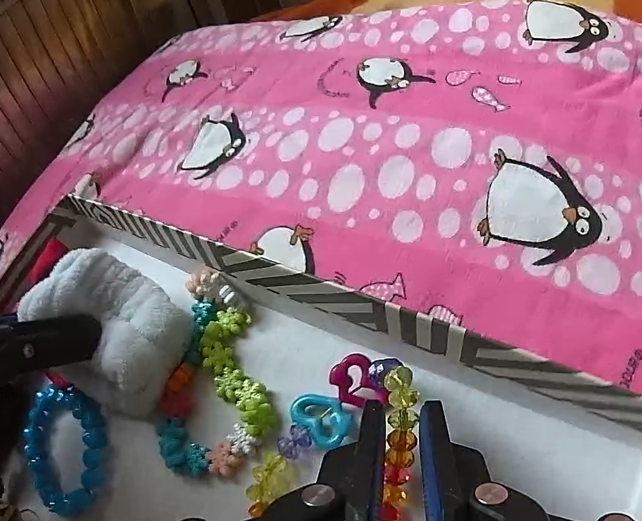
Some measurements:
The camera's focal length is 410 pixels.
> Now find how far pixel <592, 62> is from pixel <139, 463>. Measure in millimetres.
Just about 300 mm.
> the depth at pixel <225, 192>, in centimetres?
Approximately 23 cm.
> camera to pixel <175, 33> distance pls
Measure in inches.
Pixel <175, 33> sits about 21 in away.
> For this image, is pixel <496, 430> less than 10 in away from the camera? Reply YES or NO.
YES
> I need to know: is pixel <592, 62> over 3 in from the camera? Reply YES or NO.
YES
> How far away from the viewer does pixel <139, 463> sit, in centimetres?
14 cm, roughly.
